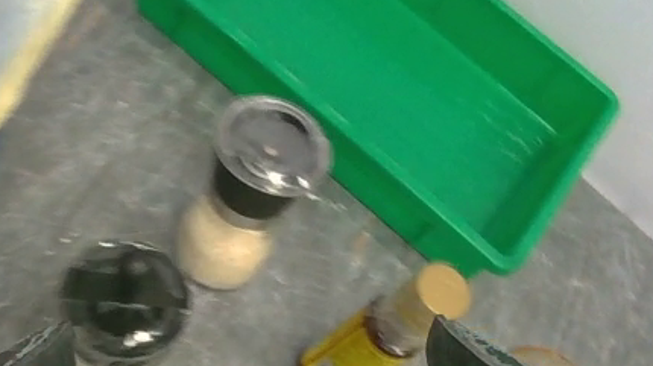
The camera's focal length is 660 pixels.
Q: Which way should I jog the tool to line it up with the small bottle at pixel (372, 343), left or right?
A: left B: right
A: B
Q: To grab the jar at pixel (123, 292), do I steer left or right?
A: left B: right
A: A
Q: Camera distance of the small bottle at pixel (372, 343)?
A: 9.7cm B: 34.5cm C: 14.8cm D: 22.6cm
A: B
